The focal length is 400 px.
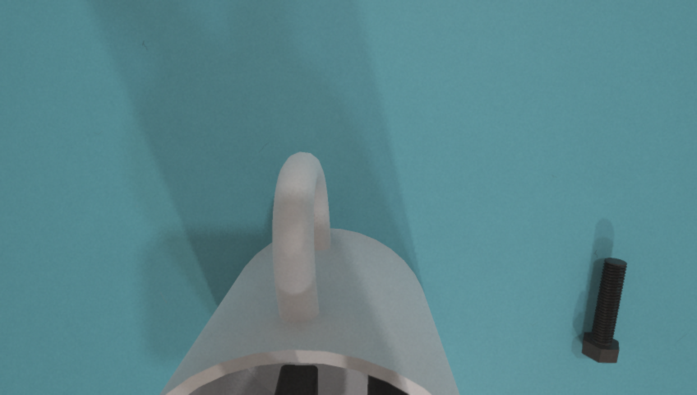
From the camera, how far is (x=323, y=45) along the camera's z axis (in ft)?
0.487

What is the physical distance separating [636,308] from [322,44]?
169 millimetres

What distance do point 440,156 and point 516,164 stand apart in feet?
0.098

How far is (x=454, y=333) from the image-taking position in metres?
0.175

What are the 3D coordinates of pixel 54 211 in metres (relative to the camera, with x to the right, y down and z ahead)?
(-0.121, 0.006, 0.165)

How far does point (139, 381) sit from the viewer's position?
18.4 cm

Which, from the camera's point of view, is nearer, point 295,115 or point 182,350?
point 295,115

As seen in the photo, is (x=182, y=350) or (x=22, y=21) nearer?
(x=22, y=21)

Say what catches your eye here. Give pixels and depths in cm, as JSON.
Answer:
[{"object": "bolt", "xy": [606, 314], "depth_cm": 16.2}, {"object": "mug", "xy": [346, 322], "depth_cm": 9.7}]

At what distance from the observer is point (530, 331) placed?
0.571ft

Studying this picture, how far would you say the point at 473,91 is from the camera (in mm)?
151

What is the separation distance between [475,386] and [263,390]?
0.310 feet

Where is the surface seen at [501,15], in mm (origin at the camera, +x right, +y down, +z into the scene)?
(55, -65, 145)

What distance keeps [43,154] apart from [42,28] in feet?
0.155

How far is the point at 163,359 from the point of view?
0.181 metres

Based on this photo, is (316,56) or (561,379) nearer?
(316,56)

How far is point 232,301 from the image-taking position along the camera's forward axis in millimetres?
122

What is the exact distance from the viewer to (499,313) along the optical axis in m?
0.172
